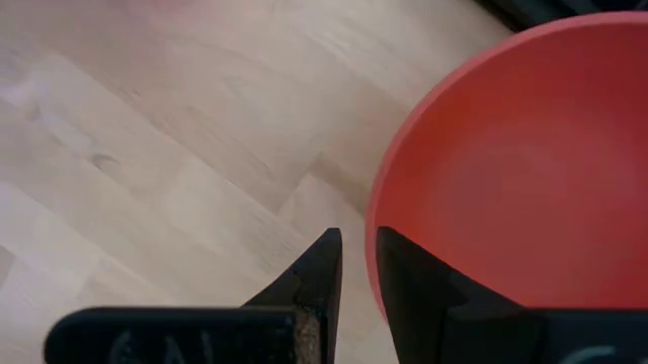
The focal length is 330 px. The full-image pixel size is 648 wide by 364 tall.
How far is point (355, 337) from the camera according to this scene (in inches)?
8.26

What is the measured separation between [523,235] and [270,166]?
0.477ft

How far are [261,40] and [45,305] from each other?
0.781 feet

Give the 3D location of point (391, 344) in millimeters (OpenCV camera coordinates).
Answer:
(43, 102, 208)

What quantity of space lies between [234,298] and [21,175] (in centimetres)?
16.1

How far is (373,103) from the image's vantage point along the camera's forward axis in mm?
180

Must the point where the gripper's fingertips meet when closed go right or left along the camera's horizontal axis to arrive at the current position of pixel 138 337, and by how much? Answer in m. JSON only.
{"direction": "left", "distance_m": 0.031}

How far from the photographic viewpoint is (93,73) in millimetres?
196

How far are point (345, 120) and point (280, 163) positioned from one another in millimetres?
45

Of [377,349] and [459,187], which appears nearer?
[459,187]

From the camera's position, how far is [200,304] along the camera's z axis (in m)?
0.22

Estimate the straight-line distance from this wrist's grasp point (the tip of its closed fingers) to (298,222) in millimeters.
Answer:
94

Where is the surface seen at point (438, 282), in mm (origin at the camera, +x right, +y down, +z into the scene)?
(24, 20, 67)

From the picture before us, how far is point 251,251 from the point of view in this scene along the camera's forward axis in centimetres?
20.7

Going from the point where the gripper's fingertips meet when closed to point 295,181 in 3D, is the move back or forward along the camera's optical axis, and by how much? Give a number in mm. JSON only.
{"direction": "forward", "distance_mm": 85}

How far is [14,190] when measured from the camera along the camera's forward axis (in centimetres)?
21.6

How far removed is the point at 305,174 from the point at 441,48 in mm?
101

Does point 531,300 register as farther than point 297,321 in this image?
Yes

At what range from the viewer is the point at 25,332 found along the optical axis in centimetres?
23.5

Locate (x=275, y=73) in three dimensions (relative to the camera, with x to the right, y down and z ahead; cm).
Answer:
(-2.7, -6.3, 18.4)

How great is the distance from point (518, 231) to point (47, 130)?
0.29 m

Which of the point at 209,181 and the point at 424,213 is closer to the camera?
the point at 424,213

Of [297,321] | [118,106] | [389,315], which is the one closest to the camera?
[297,321]

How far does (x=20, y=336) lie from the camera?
0.24 metres

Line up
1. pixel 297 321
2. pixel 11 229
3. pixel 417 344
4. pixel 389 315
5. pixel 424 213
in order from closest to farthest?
pixel 297 321
pixel 417 344
pixel 389 315
pixel 424 213
pixel 11 229

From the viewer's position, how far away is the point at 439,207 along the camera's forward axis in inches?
6.76

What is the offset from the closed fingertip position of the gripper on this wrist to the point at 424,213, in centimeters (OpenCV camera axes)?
(4.1, -0.3, 6.0)
